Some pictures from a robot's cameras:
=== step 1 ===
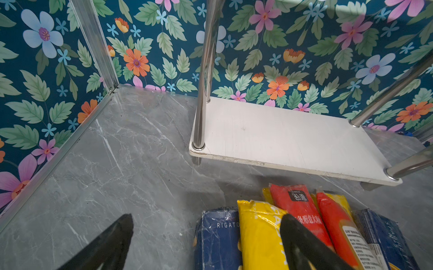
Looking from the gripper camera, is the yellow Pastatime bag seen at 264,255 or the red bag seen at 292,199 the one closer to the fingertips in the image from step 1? the yellow Pastatime bag
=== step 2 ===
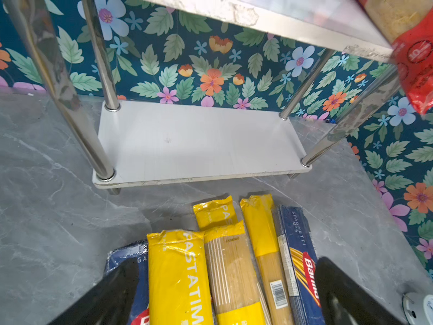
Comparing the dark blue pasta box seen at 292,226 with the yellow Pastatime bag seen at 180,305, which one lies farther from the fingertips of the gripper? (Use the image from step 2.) the dark blue pasta box
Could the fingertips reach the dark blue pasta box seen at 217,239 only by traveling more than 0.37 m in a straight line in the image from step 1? no
